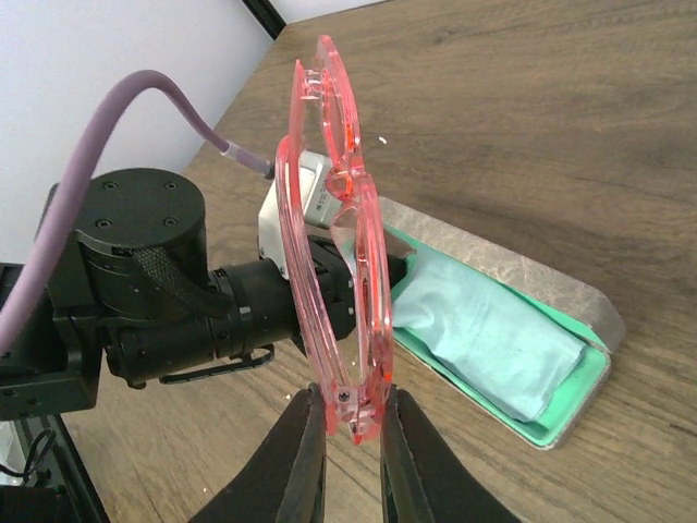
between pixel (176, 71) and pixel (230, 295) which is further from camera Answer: Pixel (176, 71) is deeper.
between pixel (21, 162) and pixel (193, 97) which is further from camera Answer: Pixel (193, 97) is deeper.
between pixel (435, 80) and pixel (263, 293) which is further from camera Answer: Pixel (435, 80) is deeper.
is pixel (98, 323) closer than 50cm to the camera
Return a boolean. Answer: true
